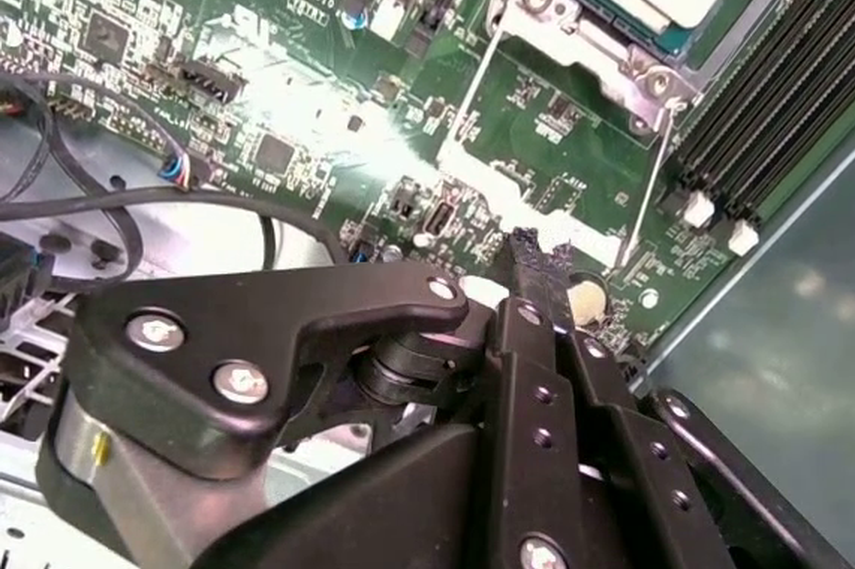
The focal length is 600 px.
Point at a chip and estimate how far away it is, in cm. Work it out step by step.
Pixel: (105, 41)
Edges: (97, 57), (114, 22)
Span in pixels = √((114 - 97)² + (57 - 22)²) = 39 px
Real span ≈ 1.2 cm
Depth = focal length × real span / span in pixels = 600 × 1.2 / 39 = 18.5 cm
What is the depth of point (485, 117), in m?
0.196
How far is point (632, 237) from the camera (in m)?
0.220
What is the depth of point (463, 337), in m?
0.113
